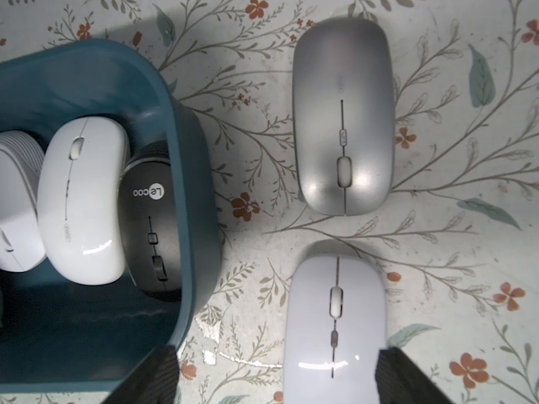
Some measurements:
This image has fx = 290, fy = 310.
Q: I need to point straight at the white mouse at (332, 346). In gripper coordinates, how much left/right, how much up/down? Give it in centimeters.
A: Go 2.8 centimeters right and 5.1 centimeters down.
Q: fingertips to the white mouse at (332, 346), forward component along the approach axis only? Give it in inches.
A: Looks like 1.8 inches.
